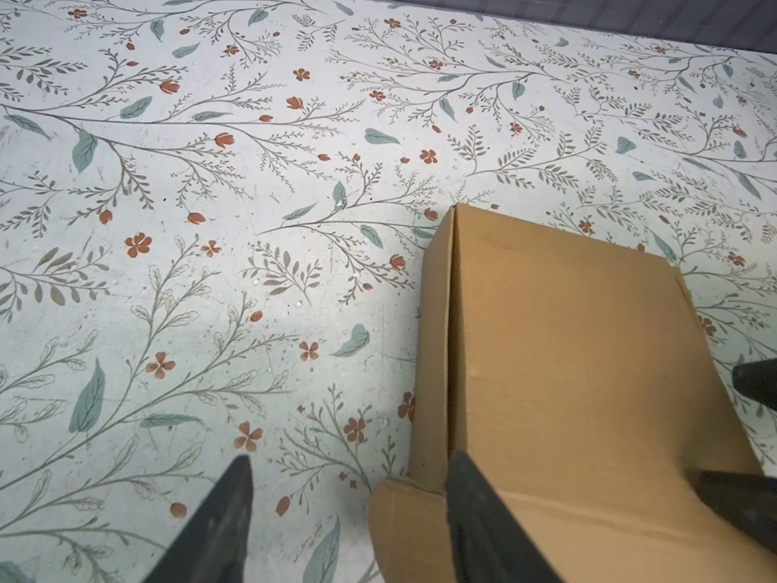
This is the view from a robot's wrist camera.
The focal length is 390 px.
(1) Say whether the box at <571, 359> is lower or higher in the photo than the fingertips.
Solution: Higher.
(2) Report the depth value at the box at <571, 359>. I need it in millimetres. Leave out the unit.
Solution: 189
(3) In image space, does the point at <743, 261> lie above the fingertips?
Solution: Yep.
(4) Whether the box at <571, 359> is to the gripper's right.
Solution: Yep.
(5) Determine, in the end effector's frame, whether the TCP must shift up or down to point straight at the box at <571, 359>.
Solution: down
